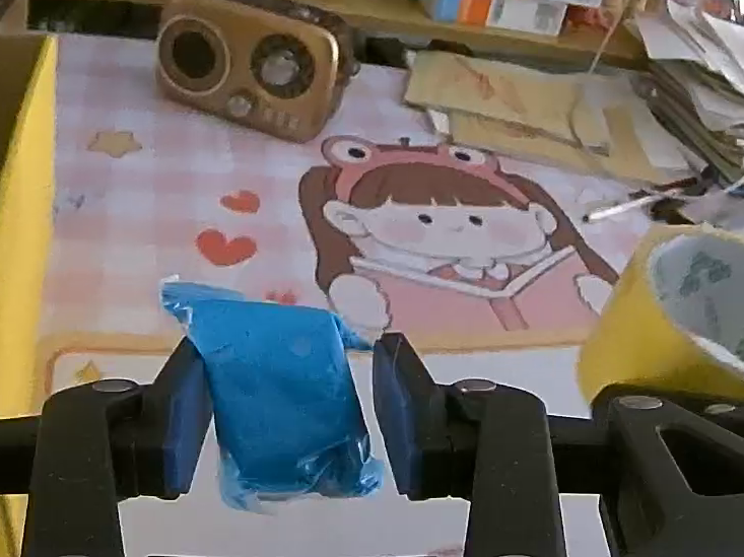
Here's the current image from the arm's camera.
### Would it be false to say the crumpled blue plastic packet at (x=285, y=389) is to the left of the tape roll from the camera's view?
no

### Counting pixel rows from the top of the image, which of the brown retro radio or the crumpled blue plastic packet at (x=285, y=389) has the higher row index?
the crumpled blue plastic packet

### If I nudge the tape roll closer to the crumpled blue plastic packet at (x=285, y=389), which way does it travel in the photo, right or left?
left

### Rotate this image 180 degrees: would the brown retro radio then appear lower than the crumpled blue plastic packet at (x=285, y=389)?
yes

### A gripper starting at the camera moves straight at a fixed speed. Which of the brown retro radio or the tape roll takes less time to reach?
the tape roll

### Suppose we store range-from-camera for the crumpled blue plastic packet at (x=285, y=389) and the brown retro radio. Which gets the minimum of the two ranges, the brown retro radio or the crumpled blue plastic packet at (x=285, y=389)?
the crumpled blue plastic packet

